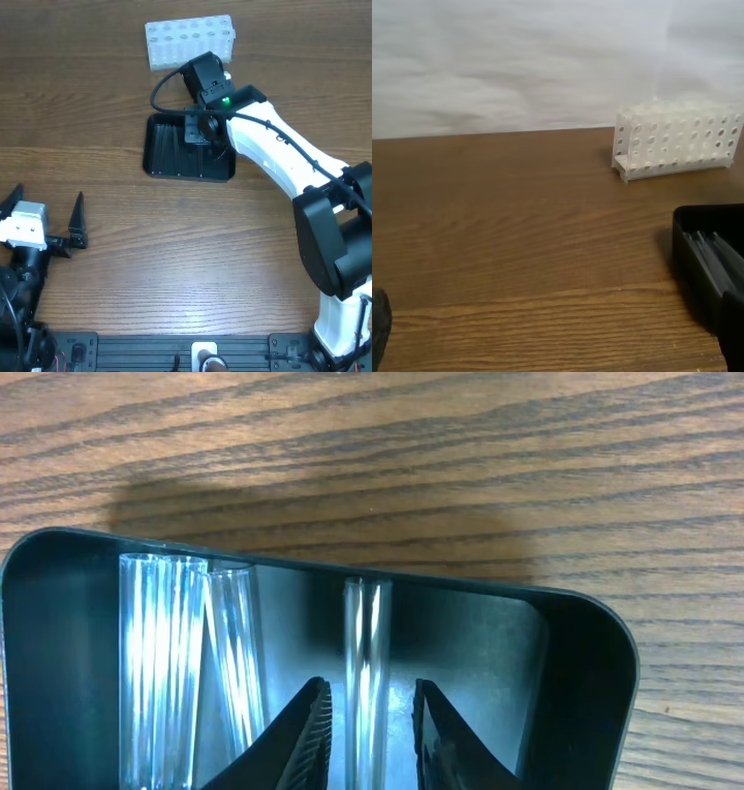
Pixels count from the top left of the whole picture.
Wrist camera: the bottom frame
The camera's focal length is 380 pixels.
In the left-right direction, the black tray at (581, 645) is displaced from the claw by 69 millimeters to the right.
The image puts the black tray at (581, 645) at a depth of 124 millimeters.
